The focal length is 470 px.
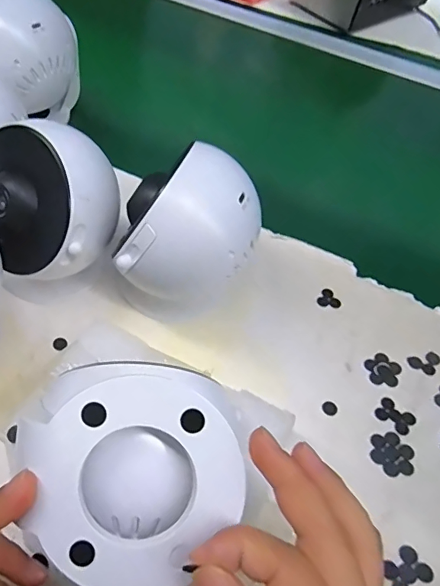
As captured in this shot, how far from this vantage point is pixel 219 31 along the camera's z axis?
1086 mm

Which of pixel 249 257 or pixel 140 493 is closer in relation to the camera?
pixel 140 493

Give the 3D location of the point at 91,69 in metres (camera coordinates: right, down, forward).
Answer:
(-0.302, -0.523, 1.068)

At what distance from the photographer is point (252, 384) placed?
0.351 meters

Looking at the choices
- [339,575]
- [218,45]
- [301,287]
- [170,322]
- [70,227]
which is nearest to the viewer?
[339,575]

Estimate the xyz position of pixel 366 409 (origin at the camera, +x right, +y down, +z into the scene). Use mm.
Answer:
(102, 83, 358)

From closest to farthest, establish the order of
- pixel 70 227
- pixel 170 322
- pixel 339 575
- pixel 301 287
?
pixel 339 575
pixel 70 227
pixel 170 322
pixel 301 287

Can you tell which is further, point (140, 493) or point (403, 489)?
point (403, 489)

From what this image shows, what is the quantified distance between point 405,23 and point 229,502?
78.5 centimetres

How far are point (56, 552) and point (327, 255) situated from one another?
322mm

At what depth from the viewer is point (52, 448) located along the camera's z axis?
0.597 ft

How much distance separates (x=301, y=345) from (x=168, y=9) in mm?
928

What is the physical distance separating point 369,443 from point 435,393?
7.1 centimetres

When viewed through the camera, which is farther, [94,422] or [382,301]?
[382,301]

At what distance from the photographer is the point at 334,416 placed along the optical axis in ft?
1.146

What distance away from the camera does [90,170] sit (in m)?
0.290

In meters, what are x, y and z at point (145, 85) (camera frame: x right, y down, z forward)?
(-0.187, -0.509, 1.142)

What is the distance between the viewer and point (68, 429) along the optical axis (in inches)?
7.19

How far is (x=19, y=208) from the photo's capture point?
292mm

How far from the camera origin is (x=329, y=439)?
0.337m

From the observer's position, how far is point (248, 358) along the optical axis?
1.187 ft

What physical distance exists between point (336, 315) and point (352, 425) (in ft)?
0.298

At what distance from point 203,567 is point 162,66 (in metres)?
1.150
